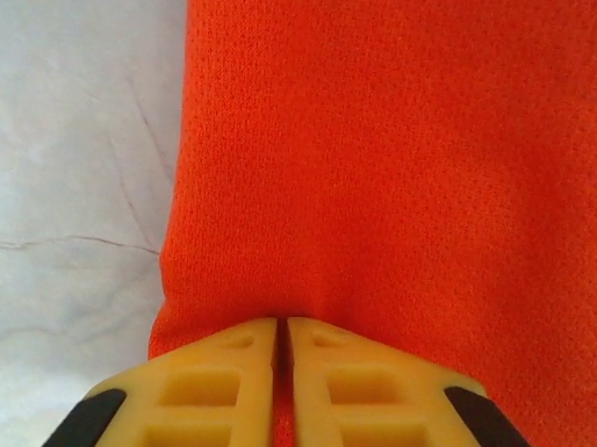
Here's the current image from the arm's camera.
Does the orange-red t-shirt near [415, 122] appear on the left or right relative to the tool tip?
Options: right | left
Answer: right
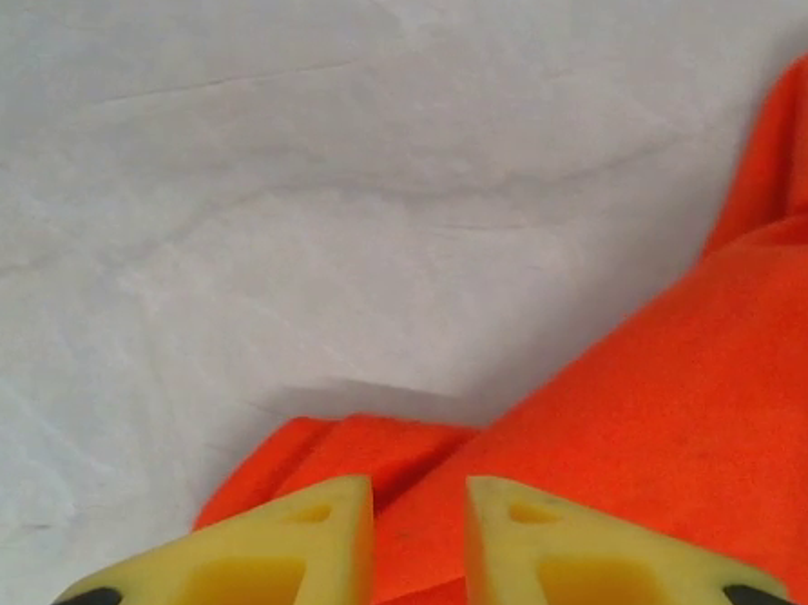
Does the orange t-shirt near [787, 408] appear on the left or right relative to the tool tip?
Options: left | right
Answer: right
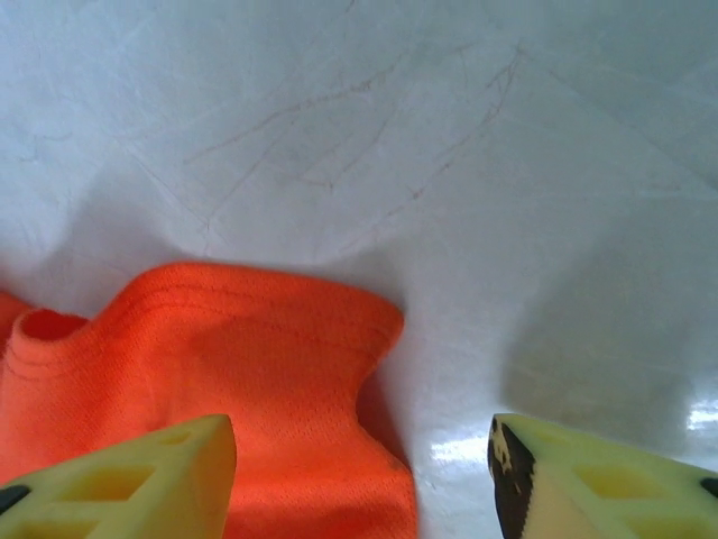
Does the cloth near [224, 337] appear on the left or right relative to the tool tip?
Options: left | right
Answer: left
